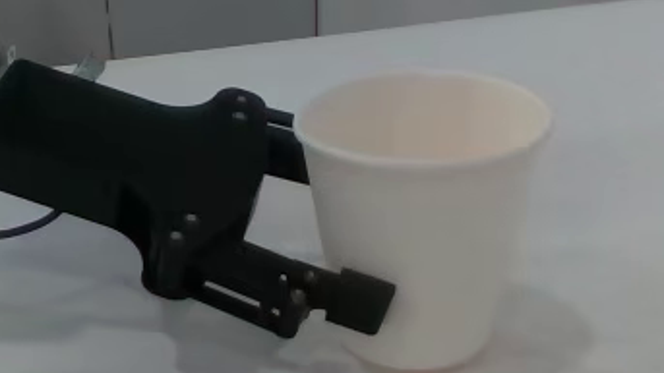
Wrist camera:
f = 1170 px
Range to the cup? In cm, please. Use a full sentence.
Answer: Seen from the camera, the cup lies at a depth of 35 cm.
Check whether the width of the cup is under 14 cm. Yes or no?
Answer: Yes.
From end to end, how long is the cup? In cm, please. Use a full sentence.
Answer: In real life, the cup is about 10 cm long.
